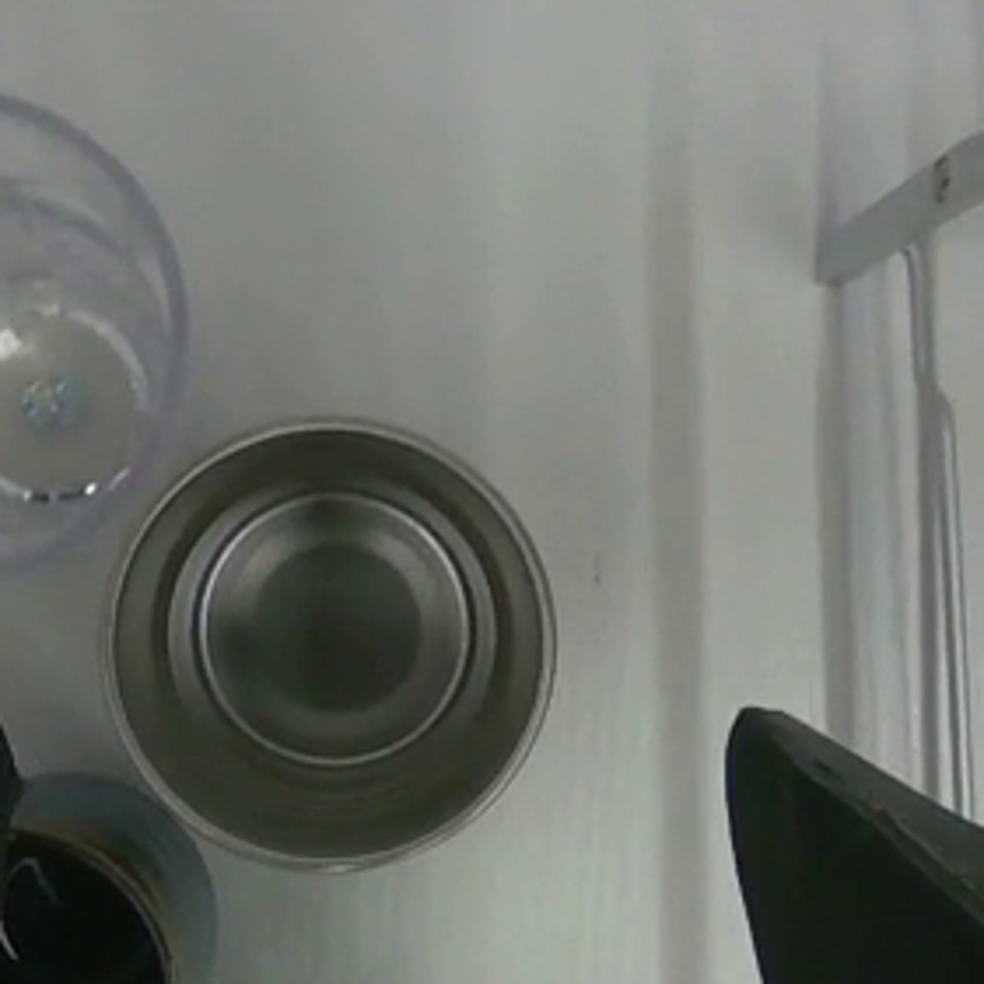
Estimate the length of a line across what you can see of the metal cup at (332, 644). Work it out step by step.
Real size ≈ 7.9 cm
Endpoints: (106, 644), (551, 644)
Apparent size = 551 − 106 = 445 px
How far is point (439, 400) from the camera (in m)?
0.317
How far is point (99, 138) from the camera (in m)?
0.317
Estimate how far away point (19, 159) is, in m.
0.317
